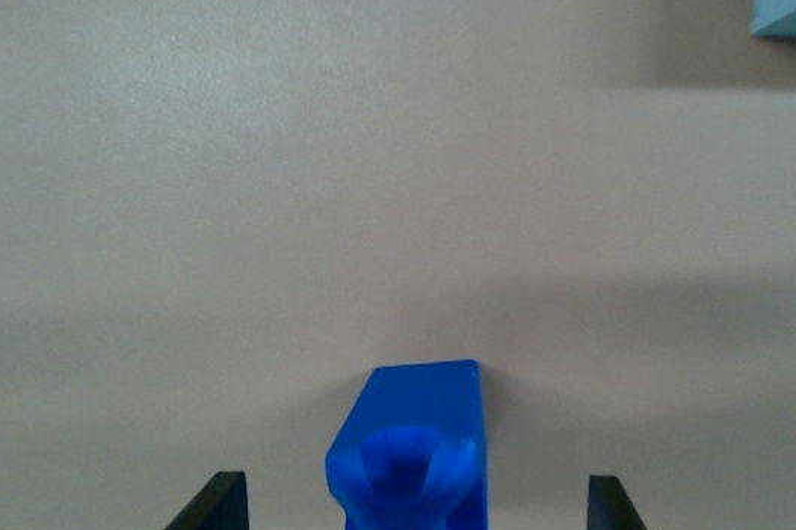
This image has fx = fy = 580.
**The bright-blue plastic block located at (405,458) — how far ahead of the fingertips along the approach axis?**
0.022 m

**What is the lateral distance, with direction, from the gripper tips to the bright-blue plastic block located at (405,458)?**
0.008 m left

